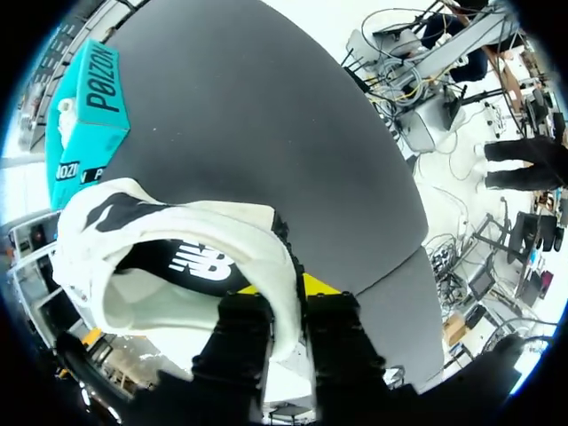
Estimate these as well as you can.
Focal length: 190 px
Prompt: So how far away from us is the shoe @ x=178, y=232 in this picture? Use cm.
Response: approx. 8.4 centimetres

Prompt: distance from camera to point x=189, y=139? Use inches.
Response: approx. 11.2 inches

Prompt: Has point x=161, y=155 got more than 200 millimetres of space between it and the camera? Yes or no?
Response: yes

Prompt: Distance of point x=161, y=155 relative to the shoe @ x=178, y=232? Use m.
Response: approx. 0.299 metres

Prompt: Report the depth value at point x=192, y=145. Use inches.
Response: approx. 11.3 inches

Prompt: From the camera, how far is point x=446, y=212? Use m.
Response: approx. 1.059 metres

